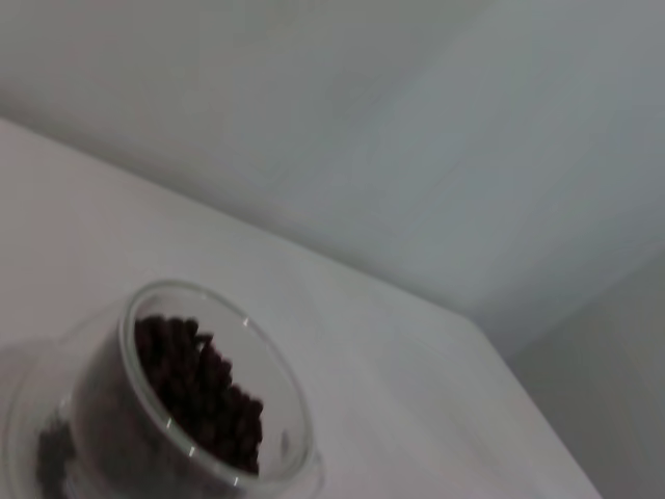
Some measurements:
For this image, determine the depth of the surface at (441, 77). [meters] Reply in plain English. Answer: From where the picture was taken, the surface at (441, 77) is about 0.534 m away.
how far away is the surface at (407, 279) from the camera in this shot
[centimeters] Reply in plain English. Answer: The surface at (407, 279) appears at a camera distance of 78.0 cm.
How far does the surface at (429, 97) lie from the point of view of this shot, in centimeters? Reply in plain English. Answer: From the lens, the surface at (429, 97) is about 54.7 cm away.
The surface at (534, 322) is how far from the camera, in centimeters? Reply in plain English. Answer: From the viewpoint of this photo, the surface at (534, 322) is 108.9 cm away.
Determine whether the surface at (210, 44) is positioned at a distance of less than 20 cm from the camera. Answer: no
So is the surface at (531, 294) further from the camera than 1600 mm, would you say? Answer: no
